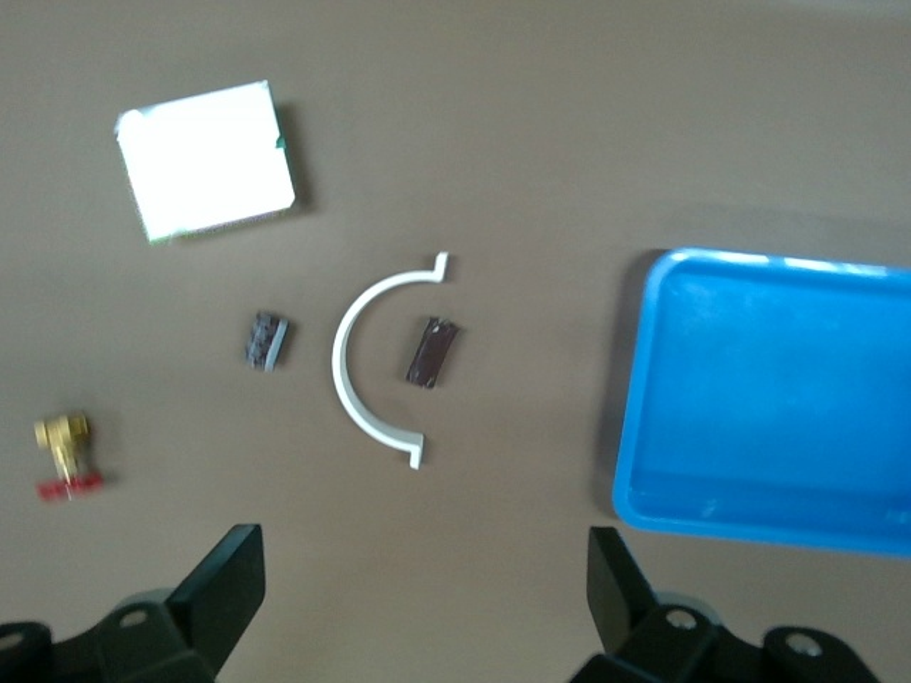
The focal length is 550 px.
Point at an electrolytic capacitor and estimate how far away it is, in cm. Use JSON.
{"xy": [264, 342], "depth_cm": 49.2}
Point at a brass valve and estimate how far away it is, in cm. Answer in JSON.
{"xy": [61, 447], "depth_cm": 51.9}
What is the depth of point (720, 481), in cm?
53.7
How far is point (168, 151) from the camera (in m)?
0.46
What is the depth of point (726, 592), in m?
0.56
